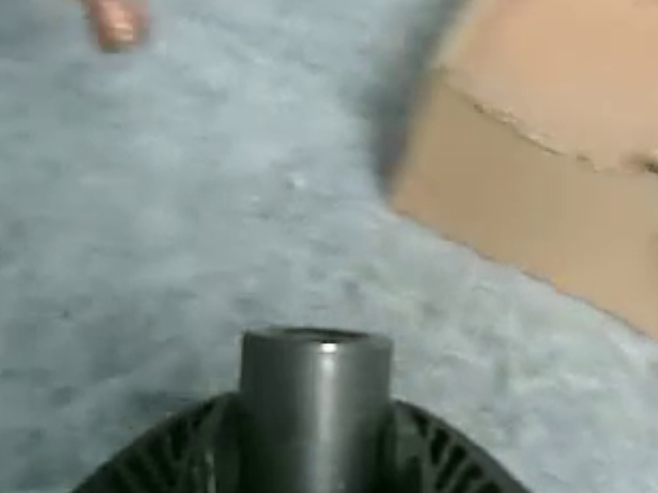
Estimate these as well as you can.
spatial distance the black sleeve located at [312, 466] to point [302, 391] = 0.9 cm
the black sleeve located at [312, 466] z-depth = 11.7 cm
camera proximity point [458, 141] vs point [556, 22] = Point [458, 141]
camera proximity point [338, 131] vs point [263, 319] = Point [263, 319]
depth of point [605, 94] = 31.2 cm
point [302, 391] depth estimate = 11.7 cm
